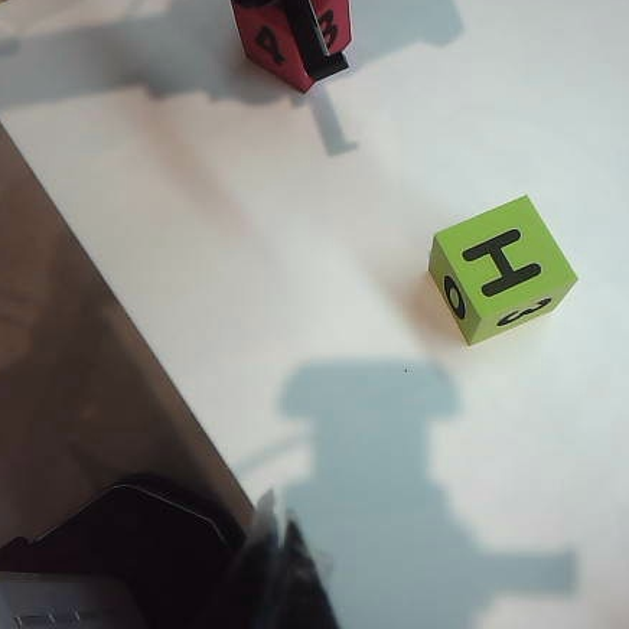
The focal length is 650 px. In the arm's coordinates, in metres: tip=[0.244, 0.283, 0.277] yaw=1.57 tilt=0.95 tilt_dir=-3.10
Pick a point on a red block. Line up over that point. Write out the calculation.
Red block: at (264, 29)
Where the gripper would land: (355, 550)
Offset right in the picture: about -0.054 m
Offset up in the picture: about 0.281 m
Picture right, in the arm's axes = (cos(yaw), sin(yaw)) = (cos(1.57), sin(1.57)) = (0.001, 1.000)
Picture up, in the arm's axes = (-sin(yaw), cos(yaw)) = (-1.000, 0.001)
Move = offset right * picture right + offset up * picture up = -0.054 * (0.001, 1.000) + 0.281 * (-1.000, 0.001) = (-0.281, -0.054) m
Goal = tip + move = (0.244, 0.283) + (-0.281, -0.054) = (-0.037, 0.229) m
Length of the move = sqrt((-0.281)^2 + (-0.054)^2) = 0.286 m
Lined up to begin with (within 0.02 m)? 0.286 >= 0.02, so no
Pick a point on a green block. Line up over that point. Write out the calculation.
Green block: at (501, 271)
Where the gripper would land: (355, 550)
Offset right in the picture: about 0.071 m
Offset up in the picture: about 0.125 m
Picture right, in the arm's axes = (cos(yaw), sin(yaw)) = (cos(1.57), sin(1.57)) = (0.001, 1.000)
Picture up, in the arm's axes = (-sin(yaw), cos(yaw)) = (-1.000, 0.001)
Move = offset right * picture right + offset up * picture up = 0.071 * (0.001, 1.000) + 0.125 * (-1.000, 0.001) = (-0.125, 0.071) m
Goal = tip + move = (0.244, 0.283) + (-0.125, 0.071) = (0.119, 0.354) m
Length of the move = sqrt((-0.125)^2 + 0.071^2) = 0.144 m
Lined up to begin with (within 0.02 m)? 0.144 >= 0.02, so no
